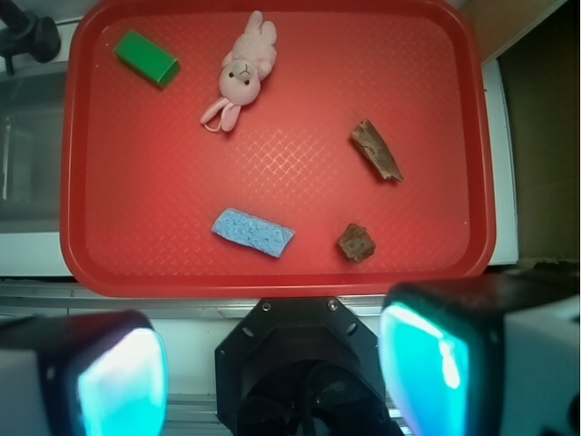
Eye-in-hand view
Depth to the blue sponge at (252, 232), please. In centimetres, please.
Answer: 27.0
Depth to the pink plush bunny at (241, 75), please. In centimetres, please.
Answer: 26.2
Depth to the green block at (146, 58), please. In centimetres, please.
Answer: 27.3
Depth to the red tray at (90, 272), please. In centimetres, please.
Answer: 26.6
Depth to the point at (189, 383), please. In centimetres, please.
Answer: 27.3
